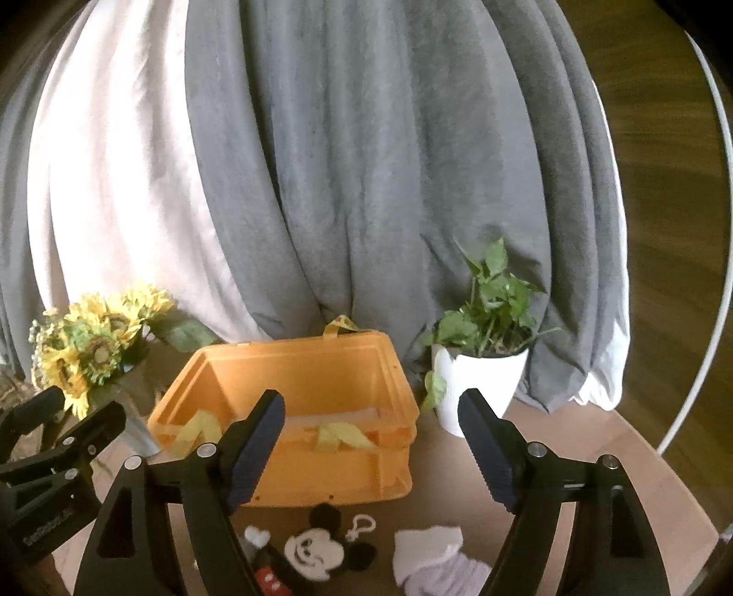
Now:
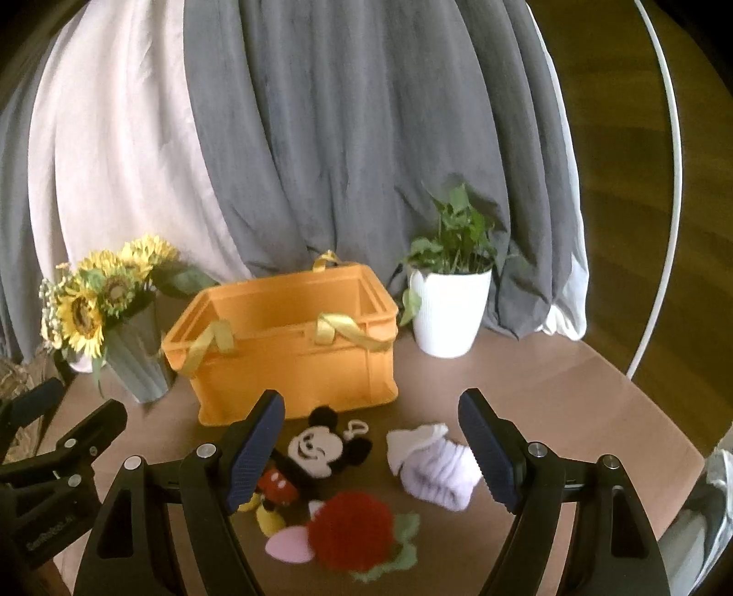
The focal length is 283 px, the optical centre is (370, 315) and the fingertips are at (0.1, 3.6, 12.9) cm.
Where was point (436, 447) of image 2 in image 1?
[447, 565]
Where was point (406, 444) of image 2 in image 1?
[414, 557]
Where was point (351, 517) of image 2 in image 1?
out of view
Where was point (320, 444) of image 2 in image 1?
[318, 551]
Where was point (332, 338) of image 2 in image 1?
[336, 447]
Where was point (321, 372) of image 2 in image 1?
[324, 469]
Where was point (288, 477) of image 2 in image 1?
[283, 579]
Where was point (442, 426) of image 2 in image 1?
[457, 537]
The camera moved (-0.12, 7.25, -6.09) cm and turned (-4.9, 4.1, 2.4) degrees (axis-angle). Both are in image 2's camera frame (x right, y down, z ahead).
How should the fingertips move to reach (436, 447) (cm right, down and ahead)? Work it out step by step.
Match in image 1: (447, 565)
Lens distortion: too large to triangulate
Depth ≈ 25.4 cm
Right of the camera ≈ 6.6 cm
Down from the camera ≈ 13.2 cm
Offset = (right, down, depth) - fingertips = (6.6, 13.2, 25.4) - (0.1, 3.6, 12.9) = (6.5, 9.6, 12.5) cm
Between the fingers? no
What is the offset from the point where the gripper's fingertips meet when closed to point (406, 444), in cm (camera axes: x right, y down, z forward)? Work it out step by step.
Match in image 1: (414, 557)
Lens distortion: too large to triangulate
Depth ≈ 28.6 cm
Right of the camera ≈ 3.9 cm
Down from the camera ≈ 14.2 cm
Offset = (right, down, depth) - fingertips = (3.9, 14.2, 28.6) - (0.1, 3.6, 12.9) = (3.8, 10.6, 15.7) cm
Between the fingers? no
